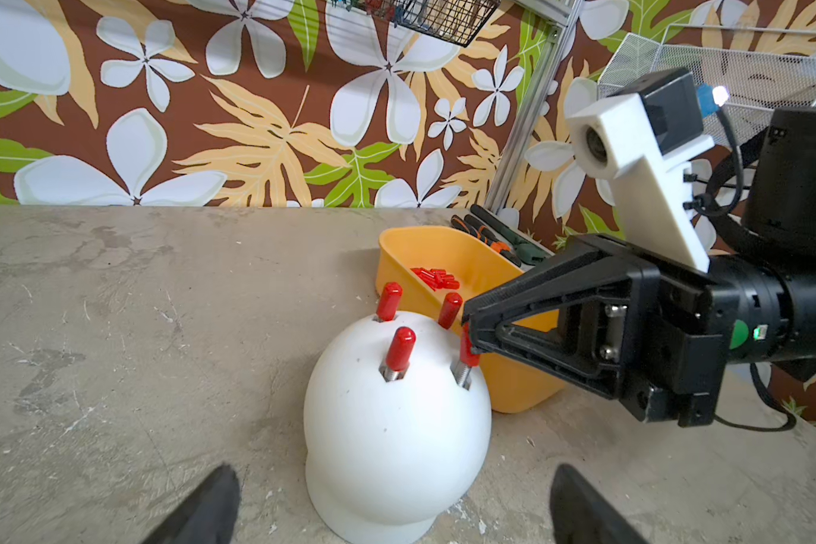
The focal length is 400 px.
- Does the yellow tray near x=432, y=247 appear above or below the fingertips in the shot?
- Above
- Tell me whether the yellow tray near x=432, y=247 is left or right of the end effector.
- Right
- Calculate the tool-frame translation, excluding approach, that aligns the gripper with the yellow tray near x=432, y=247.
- Right by 0.044 m, then down by 0.135 m
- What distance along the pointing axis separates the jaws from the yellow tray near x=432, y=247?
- 0.420 m
